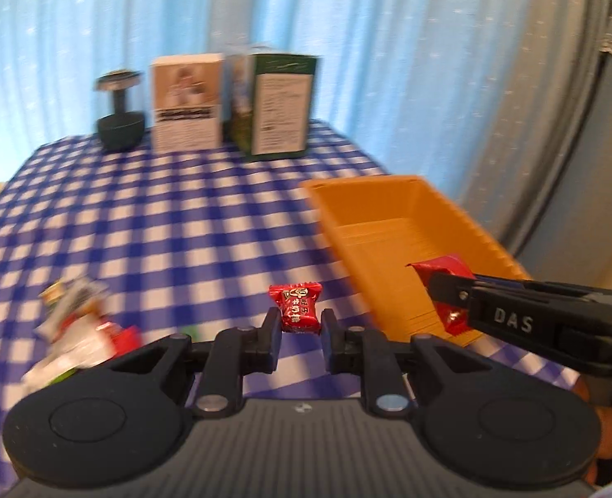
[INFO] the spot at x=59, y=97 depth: 659 mm
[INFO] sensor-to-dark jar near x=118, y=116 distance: 517 mm
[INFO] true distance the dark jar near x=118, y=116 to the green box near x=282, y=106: 353 mm
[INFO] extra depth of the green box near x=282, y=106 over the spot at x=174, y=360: 426 mm
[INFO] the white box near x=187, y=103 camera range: 506 mm
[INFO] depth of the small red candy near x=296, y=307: 145 mm
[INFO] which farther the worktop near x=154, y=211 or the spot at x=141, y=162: the spot at x=141, y=162
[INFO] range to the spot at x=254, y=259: 370 mm
